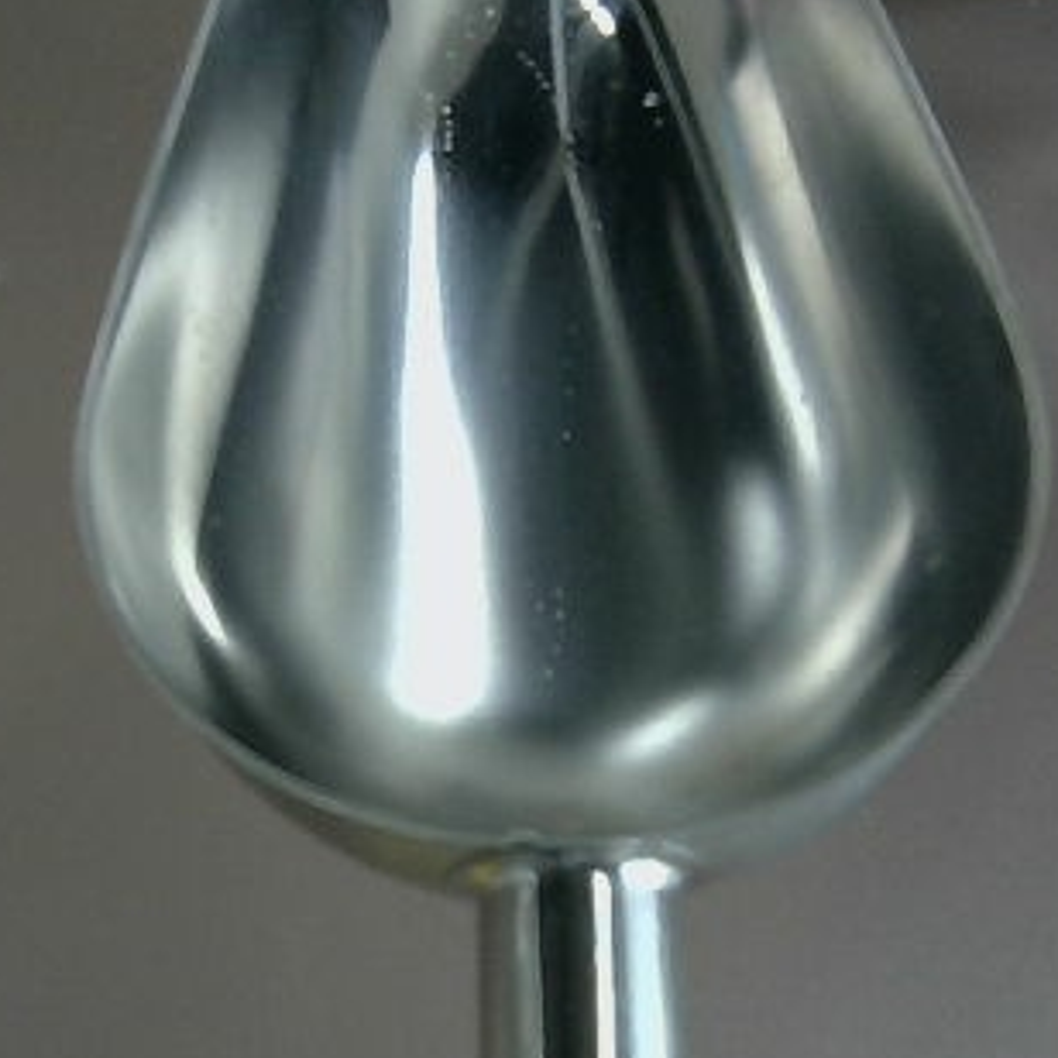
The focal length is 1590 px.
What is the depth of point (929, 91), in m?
0.396
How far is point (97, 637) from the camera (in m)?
0.367
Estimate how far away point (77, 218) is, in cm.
38.6
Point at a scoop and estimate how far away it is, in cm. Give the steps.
Pixel: (565, 441)
Edge pixels: (170, 697), (942, 697)
Apparent span = 942 − 170 = 772 px
Real span ≈ 7.5 cm
Depth = focal length × real span / apparent span = 1590 × 7.5 / 772 = 15.4 cm
